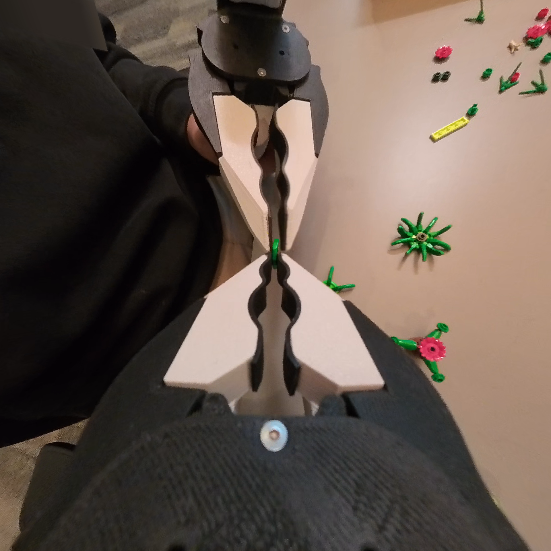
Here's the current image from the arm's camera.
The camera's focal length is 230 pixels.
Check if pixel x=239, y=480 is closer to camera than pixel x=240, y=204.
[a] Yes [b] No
[a] Yes
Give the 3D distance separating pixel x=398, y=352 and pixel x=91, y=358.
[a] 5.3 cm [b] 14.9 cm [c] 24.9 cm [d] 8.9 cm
[c] 24.9 cm
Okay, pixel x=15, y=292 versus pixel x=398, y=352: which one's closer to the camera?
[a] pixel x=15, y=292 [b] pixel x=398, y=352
[b] pixel x=398, y=352
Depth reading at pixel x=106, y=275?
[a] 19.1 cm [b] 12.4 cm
[a] 19.1 cm
